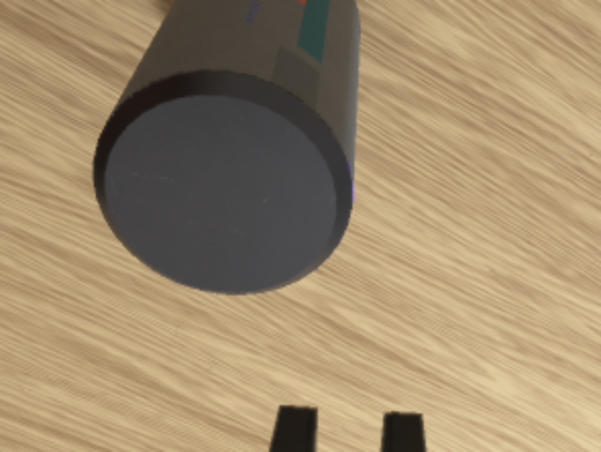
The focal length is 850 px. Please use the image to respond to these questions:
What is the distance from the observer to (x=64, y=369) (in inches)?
16.61

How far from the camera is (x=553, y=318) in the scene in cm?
38.2

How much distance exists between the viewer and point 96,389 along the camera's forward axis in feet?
1.406

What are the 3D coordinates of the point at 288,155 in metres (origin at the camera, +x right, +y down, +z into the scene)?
(-0.003, -0.017, 0.206)

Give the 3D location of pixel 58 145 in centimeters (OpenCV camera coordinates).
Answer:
(-9.7, -3.2, 35.1)

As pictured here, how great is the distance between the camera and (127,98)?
0.677 ft

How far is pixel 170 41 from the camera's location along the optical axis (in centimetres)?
22.6

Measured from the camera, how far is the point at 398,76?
0.323m

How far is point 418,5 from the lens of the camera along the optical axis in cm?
30.7

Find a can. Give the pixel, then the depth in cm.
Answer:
(239, 123), 20.2 cm

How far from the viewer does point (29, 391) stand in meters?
0.432
